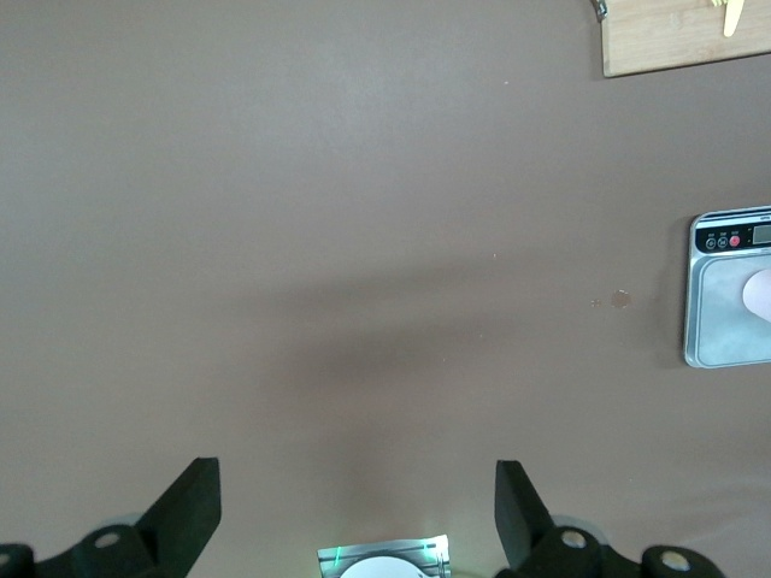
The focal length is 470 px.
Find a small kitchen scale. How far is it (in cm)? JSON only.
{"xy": [729, 264], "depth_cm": 55.9}
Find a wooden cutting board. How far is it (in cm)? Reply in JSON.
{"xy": [648, 35], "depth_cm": 51.9}
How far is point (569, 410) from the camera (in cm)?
64.2
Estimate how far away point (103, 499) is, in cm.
66.5
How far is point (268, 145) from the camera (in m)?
0.547
